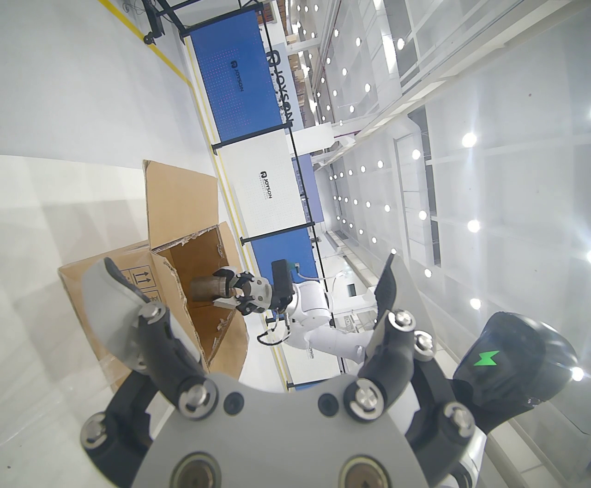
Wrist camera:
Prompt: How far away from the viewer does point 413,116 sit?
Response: Roughly 16.1 ft

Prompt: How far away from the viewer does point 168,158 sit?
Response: Roughly 6.2 ft

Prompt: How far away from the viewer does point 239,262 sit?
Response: Roughly 2.4 ft

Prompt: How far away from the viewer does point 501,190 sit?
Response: Roughly 11.1 ft

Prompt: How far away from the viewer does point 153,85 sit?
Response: Roughly 6.2 ft

